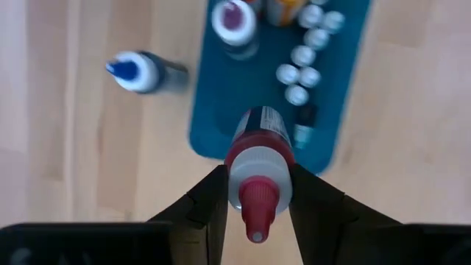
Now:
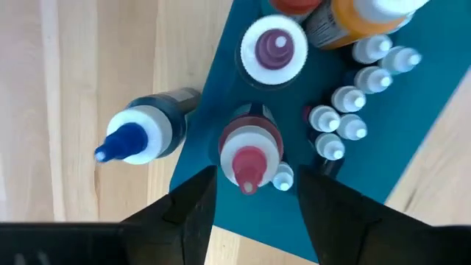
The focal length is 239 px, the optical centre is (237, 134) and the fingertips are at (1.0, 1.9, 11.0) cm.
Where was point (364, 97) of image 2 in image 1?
[313, 52]
